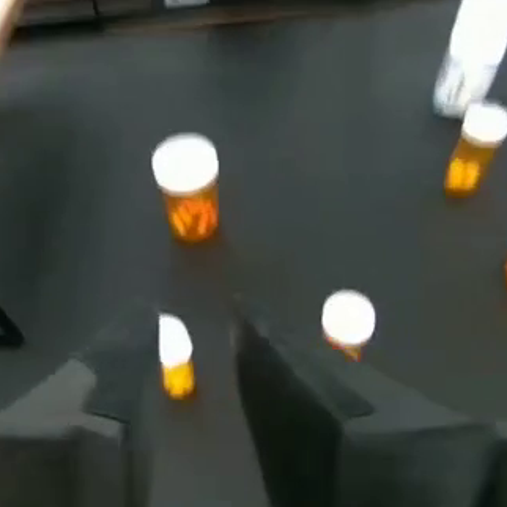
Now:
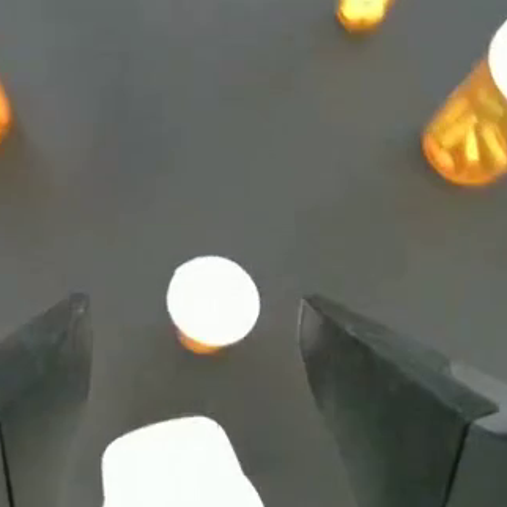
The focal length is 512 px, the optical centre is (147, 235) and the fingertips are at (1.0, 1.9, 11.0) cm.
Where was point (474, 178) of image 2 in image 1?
out of view
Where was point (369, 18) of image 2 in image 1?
[465, 187]
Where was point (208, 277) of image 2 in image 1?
[347, 305]
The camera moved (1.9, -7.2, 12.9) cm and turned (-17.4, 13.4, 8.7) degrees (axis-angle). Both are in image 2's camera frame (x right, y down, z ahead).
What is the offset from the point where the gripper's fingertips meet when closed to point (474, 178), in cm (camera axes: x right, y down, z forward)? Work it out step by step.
Match in image 1: out of view, so can't triangulate
Depth ≈ 22.5 cm
Right of the camera = (x − centre x) × depth ÷ focal length = (474 − 147) × 22.5 ÷ 512 = 14.4 cm
Down from the camera = (y − centre y) × depth ÷ focal length = (178 − 235) × 22.5 ÷ 512 = -2.5 cm
From the fingertips = (right, down, depth) − fingertips = (14.4, -2.5, 22.5) − (1.0, 1.9, 11.0) = (13.4, -4.4, 11.5) cm
Between the fingers? no
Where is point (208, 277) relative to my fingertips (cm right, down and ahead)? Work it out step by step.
Match in image 1: (347, 305)
Lens distortion: small
Without the rotation = (347, 305) rotated by (17.4, -13.4, -8.7) degrees = (216, 128)
Shift in y = 128 − 277 = -149 px
Pixels from centre = 128 − 235 = -107 px
Depth = (focal length × move down − pixels from centre × move ahead) ÷ shift = (512 × (-7.2) − (-107) × 12.9) ÷ (-149) = (-3686.4 − (-1380.3)) ÷ (-149) = -2306.1 ÷ (-149) = 15.5 cm
Right of the camera = (x − centre x) × depth ÷ focal length = (208 − 147) × 15.5 ÷ 512 = 1.8 cm
Down from the camera = (y − centre y) × depth ÷ focal length = (277 − 235) × 15.5 ÷ 512 = 1.3 cm
From the fingertips = (right, down, depth) − fingertips = (1.8, 1.3, 15.5) − (1.0, 1.9, 11.0) = (0.8, -0.6, 4.5) cm
Between the fingers? no
